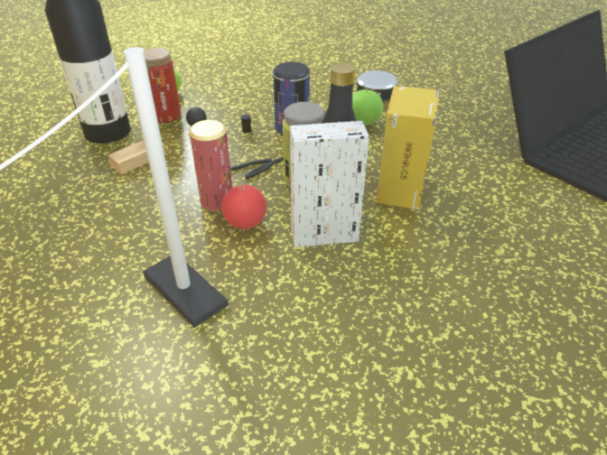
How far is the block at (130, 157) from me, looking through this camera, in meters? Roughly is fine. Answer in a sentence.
It's roughly 0.87 m from the lens.
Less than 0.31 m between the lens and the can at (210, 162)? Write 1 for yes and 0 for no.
0
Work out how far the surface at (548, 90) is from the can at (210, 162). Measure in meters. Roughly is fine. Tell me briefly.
roughly 0.61 m
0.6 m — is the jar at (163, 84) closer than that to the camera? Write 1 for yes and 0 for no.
0
